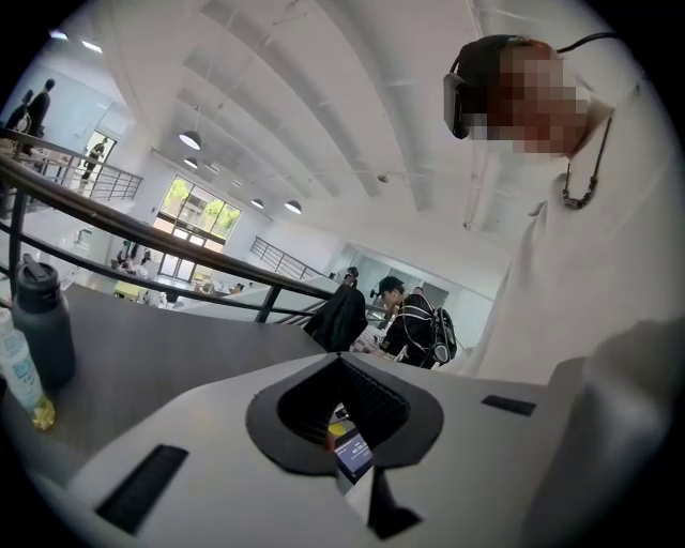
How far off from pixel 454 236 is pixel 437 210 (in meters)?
0.644

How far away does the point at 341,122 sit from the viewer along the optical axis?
6.720 feet

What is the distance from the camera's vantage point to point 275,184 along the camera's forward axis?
4507 mm

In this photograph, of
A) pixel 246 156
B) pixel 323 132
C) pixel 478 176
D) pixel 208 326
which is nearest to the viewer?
pixel 208 326

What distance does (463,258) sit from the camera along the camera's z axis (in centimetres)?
266.0

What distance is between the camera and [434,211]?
305.4cm

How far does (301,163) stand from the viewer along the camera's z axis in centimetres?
326.6

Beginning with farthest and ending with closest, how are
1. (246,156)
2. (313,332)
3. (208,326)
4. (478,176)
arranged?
(246,156) > (478,176) > (313,332) > (208,326)

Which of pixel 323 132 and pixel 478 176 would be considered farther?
pixel 323 132

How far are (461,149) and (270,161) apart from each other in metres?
3.970

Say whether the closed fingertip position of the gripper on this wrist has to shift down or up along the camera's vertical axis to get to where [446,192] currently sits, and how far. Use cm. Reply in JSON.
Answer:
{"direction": "up", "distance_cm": 148.8}

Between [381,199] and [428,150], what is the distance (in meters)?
1.976

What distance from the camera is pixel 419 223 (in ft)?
10.702

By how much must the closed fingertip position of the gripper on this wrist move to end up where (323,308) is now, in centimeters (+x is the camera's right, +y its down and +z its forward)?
(-14.2, 20.9, 107.3)

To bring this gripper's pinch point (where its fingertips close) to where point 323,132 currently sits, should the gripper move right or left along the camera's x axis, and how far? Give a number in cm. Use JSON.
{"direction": "left", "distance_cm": 32.4}

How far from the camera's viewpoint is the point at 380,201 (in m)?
3.819

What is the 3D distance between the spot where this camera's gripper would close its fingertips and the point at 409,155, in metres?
2.952

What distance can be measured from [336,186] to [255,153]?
2193 mm

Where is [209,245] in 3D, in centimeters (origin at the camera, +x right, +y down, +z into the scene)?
(-431.3, -91.2, 437.4)

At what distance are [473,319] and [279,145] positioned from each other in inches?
203.84

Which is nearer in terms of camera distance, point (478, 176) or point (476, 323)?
point (478, 176)

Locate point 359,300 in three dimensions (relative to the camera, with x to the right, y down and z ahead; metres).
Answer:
(0.137, 0.212, 1.266)

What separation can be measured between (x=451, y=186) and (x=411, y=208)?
1204 millimetres

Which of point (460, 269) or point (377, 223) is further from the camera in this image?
point (377, 223)

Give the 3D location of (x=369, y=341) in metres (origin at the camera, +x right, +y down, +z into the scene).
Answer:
(0.258, 0.632, 1.415)

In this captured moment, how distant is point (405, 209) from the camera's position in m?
3.470

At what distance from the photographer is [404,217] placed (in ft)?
11.342
